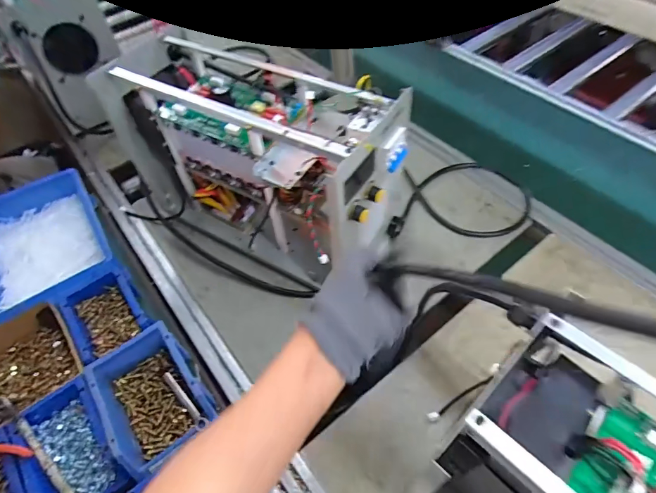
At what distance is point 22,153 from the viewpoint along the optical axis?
51.00 inches

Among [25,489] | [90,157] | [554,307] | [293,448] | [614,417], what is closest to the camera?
[554,307]

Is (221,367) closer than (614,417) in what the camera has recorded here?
No

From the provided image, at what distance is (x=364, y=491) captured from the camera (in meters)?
0.552

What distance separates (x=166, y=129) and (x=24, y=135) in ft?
3.030

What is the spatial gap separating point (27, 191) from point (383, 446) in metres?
0.840

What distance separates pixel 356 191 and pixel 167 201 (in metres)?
0.486

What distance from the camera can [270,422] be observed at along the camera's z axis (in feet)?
1.010

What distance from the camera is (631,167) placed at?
928 millimetres

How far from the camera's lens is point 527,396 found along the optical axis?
1.177 ft

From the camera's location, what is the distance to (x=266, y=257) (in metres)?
0.786

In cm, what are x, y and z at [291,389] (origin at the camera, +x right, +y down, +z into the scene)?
(-2.9, 11.0, 32.0)

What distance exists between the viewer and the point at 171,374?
2.011ft

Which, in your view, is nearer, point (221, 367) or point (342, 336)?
point (342, 336)

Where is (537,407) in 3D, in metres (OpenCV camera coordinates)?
(0.179, 0.138, 0.355)

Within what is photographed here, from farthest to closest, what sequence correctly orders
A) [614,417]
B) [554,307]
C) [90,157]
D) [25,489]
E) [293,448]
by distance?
[90,157]
[25,489]
[614,417]
[293,448]
[554,307]

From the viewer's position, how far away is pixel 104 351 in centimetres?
63.4

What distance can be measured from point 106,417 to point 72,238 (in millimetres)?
409

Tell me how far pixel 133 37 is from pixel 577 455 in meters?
1.171

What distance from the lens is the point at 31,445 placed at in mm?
530

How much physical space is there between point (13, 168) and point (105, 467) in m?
1.112

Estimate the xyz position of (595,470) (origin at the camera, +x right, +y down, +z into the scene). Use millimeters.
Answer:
(211, 177, 328)

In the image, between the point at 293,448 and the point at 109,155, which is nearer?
the point at 293,448
